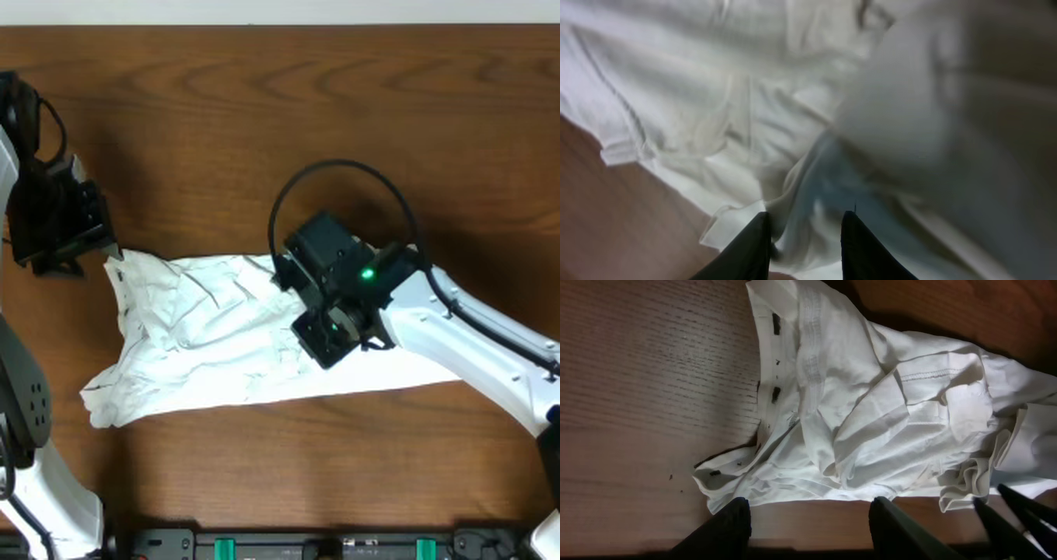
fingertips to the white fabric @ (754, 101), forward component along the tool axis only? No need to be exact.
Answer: Approx. 5 cm.
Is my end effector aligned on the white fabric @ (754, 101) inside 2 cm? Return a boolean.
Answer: False
